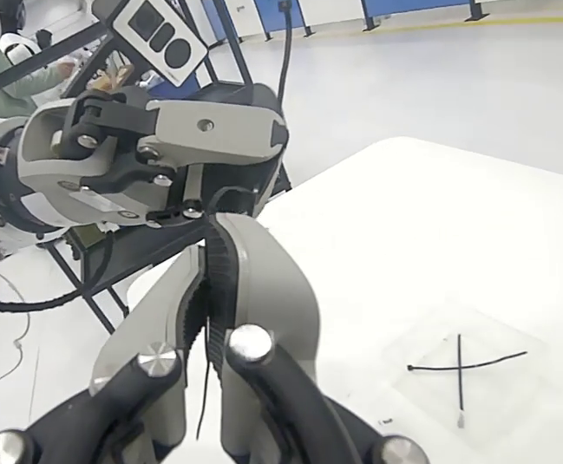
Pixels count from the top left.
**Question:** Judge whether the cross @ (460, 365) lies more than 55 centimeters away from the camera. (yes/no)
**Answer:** No.

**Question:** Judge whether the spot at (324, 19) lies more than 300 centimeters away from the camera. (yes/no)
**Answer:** Yes.

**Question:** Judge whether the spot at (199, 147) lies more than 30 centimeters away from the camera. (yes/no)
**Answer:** No.

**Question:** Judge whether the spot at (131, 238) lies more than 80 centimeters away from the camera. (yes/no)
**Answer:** Yes.

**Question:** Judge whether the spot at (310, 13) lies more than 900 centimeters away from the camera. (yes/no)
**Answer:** No.

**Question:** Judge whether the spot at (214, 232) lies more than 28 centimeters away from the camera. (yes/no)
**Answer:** No.

